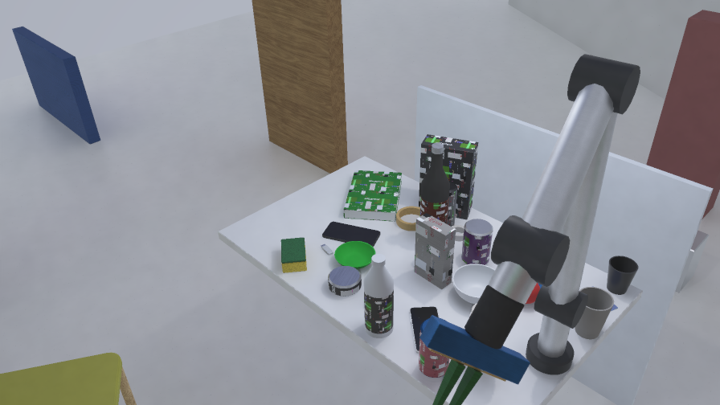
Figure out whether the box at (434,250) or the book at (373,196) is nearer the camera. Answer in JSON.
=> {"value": "box"}
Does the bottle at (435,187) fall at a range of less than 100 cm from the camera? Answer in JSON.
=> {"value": false}
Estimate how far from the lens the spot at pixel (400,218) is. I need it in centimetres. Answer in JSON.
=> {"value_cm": 172}
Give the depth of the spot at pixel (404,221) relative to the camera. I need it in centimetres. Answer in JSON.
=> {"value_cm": 171}
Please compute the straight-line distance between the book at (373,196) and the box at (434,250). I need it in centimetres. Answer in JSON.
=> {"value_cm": 40}
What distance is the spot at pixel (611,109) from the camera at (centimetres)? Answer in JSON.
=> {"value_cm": 89}
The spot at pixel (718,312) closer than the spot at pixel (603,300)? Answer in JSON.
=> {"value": false}
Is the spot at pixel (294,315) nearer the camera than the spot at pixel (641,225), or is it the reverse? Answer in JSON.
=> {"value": "spot at pixel (641,225)"}
